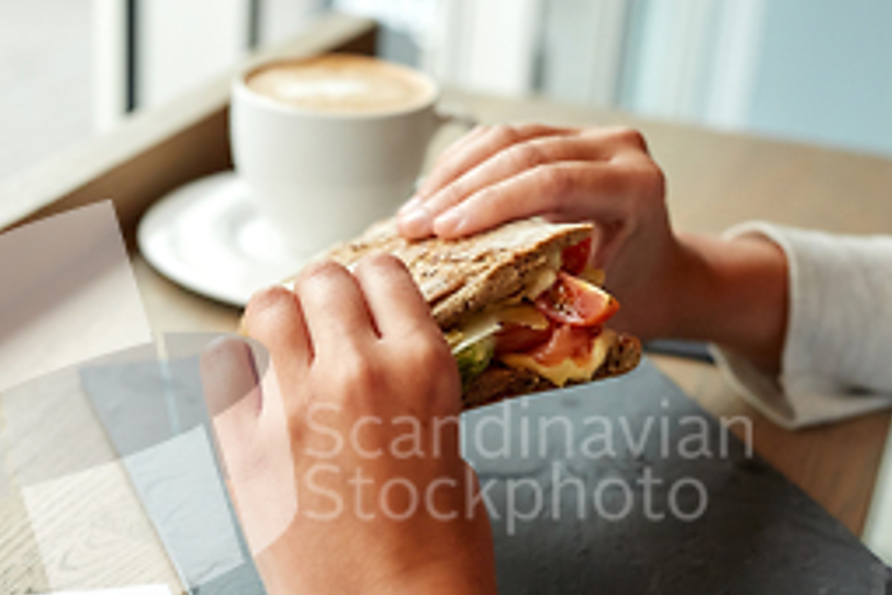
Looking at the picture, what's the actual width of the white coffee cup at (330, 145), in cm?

9.9 cm or so.

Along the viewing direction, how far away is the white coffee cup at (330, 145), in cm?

Looks like 75.5 cm.

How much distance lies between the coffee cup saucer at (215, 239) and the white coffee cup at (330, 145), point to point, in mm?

The distance is about 85 mm.

